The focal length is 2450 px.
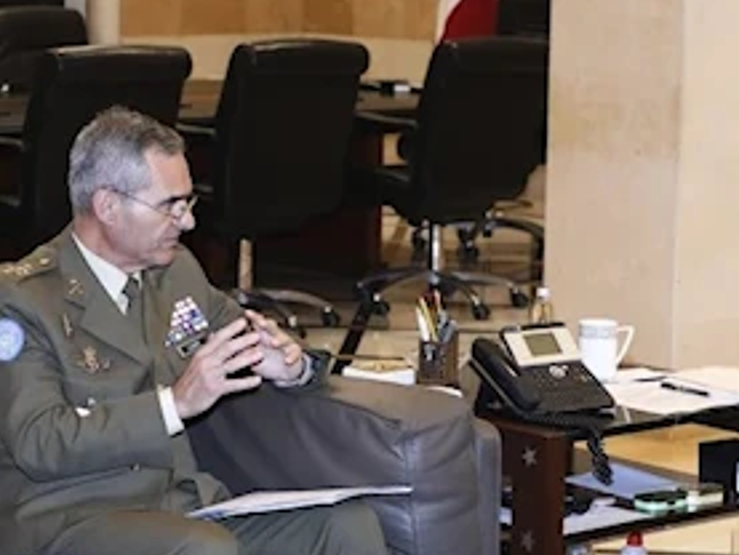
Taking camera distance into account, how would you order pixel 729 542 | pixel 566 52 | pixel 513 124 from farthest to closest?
pixel 513 124 → pixel 566 52 → pixel 729 542

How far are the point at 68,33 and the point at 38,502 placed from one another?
5962 mm

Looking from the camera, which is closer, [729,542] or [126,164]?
[126,164]

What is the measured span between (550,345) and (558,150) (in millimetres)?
2507

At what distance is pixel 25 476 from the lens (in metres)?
4.34

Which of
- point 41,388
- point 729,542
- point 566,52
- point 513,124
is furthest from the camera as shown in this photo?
point 513,124

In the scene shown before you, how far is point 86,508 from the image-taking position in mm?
4330

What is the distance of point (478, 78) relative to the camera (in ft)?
28.8

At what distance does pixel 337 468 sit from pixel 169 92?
3.82 meters

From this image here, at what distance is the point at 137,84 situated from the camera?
317 inches

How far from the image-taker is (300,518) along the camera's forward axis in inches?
172

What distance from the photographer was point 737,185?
712cm

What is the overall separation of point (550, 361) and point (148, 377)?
856 millimetres

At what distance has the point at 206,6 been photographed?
1309 centimetres

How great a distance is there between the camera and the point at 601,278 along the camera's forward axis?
7.24m

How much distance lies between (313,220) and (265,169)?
1.17 feet

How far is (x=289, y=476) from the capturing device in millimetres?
4613

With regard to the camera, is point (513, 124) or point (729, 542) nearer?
point (729, 542)

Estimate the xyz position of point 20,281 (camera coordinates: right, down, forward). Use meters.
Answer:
(-0.63, 0.01, 4.40)

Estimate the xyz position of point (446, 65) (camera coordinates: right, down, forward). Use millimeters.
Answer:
(276, -757, 8739)

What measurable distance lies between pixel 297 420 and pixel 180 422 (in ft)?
1.12

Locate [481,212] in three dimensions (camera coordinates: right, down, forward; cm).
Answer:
(41, -24, 905)

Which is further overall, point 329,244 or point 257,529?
point 329,244
